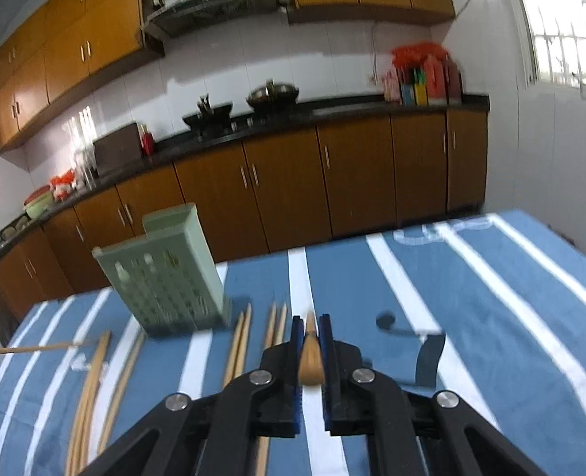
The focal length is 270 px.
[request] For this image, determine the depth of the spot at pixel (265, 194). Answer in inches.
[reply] About 55.8 in from the camera.
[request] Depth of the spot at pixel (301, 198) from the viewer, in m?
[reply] Approximately 1.452 m.
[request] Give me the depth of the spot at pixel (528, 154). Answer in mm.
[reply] 1072 mm or so.
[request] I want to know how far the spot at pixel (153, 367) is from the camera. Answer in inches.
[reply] The depth is 10.7 in.
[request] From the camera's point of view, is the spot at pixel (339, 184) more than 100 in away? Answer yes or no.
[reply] No.
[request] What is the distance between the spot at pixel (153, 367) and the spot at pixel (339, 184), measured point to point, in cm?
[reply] About 132.0 cm apart.
